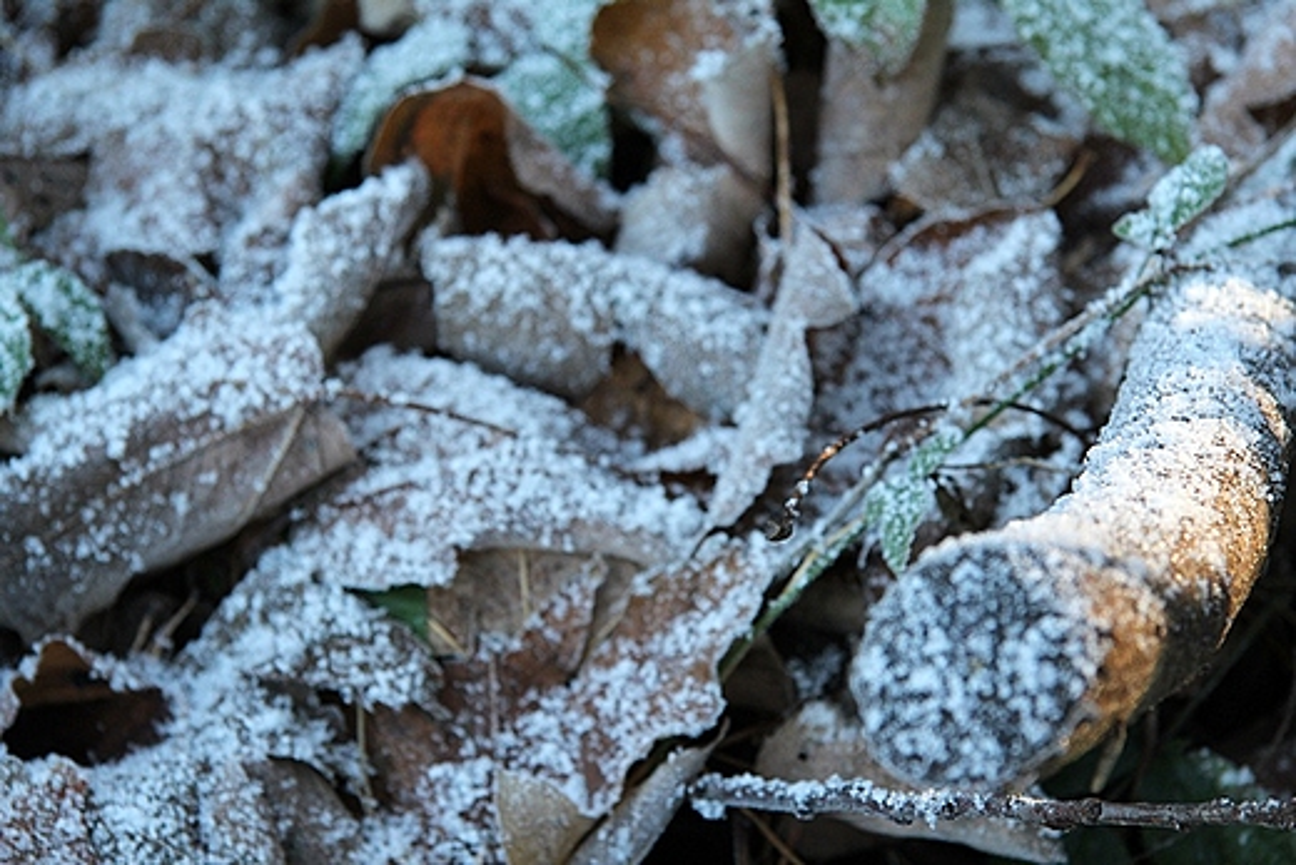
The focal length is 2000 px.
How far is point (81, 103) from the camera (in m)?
0.37
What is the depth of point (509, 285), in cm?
33.1
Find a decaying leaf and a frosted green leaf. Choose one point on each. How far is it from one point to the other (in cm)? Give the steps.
Decaying leaf: pixel (591, 317), depth: about 33.0 cm
Frosted green leaf: pixel (397, 76), depth: about 36.1 cm
Offset across the image: about 5.8 cm
Depth offset = 36.1 - 33.0 = 3.1 cm
Straight-line distance = sqrt(offset across the image^2 + depth offset^2) = sqrt(5.8^2 + 3.1^2) = 6.6 cm
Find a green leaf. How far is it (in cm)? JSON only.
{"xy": [908, 499], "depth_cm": 28.4}
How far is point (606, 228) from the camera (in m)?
0.36
